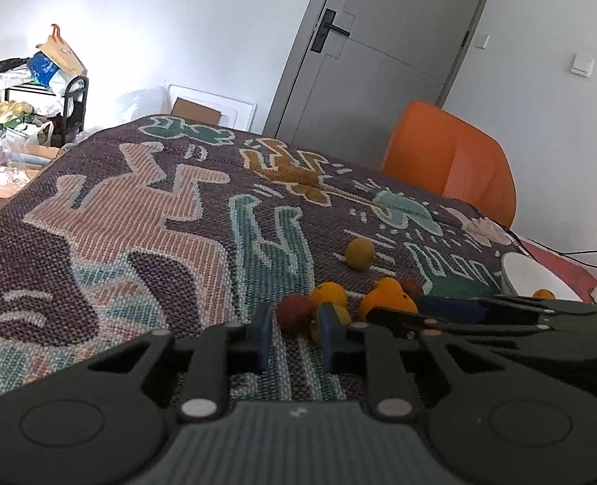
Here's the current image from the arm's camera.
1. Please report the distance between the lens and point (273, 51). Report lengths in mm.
1430
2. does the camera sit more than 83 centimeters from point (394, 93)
yep
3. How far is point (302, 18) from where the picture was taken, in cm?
134.4
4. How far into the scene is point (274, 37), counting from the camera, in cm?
139.0
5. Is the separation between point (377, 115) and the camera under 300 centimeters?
yep
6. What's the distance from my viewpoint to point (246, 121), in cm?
159.7
